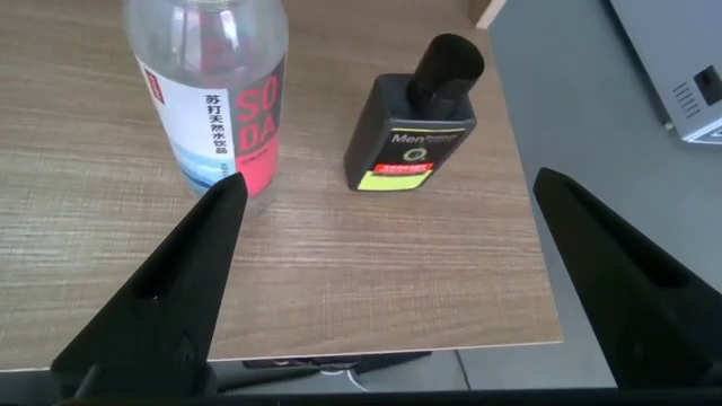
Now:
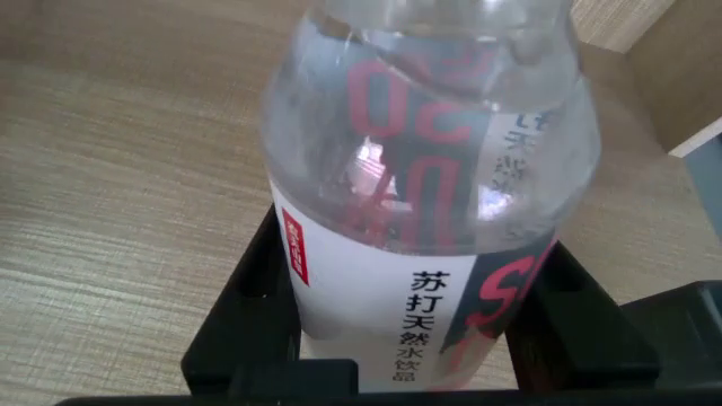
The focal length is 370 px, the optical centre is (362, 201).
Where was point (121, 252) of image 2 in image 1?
[15, 124]
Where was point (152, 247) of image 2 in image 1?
[41, 119]
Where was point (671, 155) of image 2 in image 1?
[478, 27]
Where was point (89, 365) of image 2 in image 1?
[10, 196]
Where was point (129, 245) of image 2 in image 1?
[21, 119]
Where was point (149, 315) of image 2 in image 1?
[49, 163]
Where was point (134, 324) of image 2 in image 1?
[39, 169]
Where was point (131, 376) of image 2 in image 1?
[44, 199]
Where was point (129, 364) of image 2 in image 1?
[40, 193]
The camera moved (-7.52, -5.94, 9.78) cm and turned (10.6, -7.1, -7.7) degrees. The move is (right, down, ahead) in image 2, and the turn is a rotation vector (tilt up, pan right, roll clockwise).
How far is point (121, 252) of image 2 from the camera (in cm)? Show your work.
In image 1: (15, 124)
Lens distortion: small
Corrected for the turn = (15, 124) rotated by (-10.6, 7.1, 7.7) degrees = (108, 160)
Disparity in y = 160 − 252 = -92 px
Pixels from centre = 160 − 201 = -41 px
Depth = (focal length × move down − pixels from centre × move ahead) / disparity = (370 × (-5.94) − (-41) × 9.78) / (-92) = (-2197.8 − (-400.98)) / (-92) = -1796.82 / (-92) = 19.5 cm
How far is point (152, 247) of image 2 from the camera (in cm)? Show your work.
In image 1: (41, 119)
Lens distortion: small
Corrected for the turn = (41, 119) rotated by (-10.6, 7.1, 7.7) degrees = (129, 158)
Disparity in y = 158 − 247 = -89 px
Pixels from centre = 158 − 201 = -43 px
Depth = (focal length × move down − pixels from centre × move ahead) / disparity = (370 × (-5.94) − (-43) × 9.78) / (-89) = (-2197.8 − (-420.54)) / (-89) = -1777.26 / (-89) = 20.0 cm
